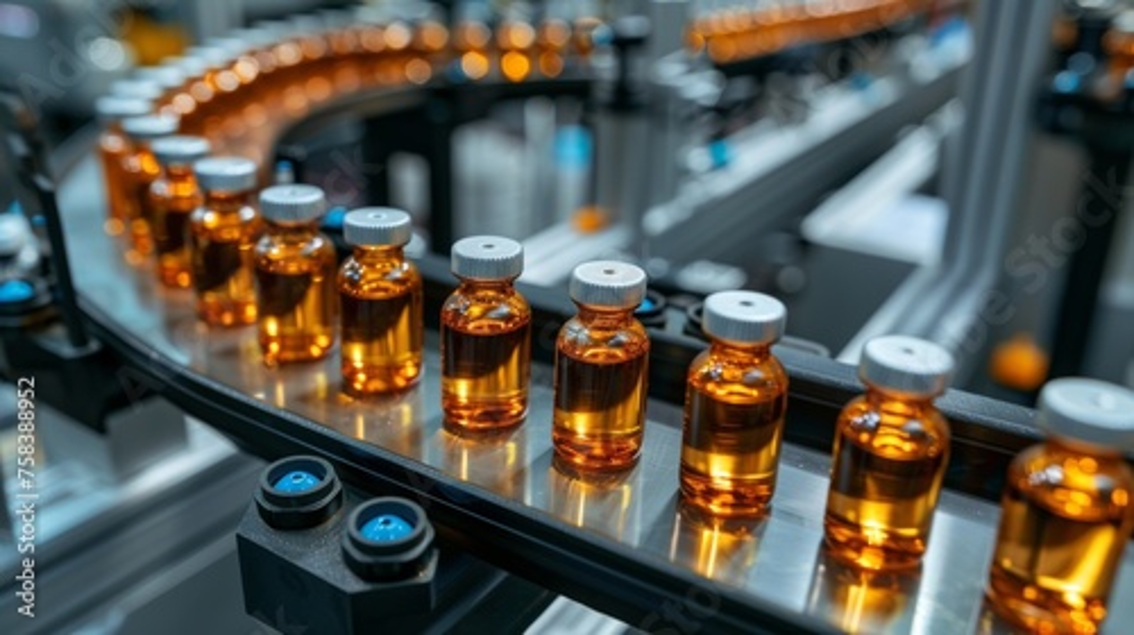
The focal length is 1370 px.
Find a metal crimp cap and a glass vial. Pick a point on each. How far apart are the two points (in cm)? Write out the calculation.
Metal crimp cap: pixel (906, 366), depth ≈ 29.2 cm
Glass vial: pixel (890, 456), depth ≈ 30.1 cm
Offset across the image ≈ 2.0 cm
Depth offset = 30.1 - 29.2 = 0.9 cm
Distance = √(offset across the image² + depth offset²) = √(2.0² + 0.9²) = 2.2 cm
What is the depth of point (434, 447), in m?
0.35
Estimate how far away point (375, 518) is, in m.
0.32
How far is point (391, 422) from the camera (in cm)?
36.6
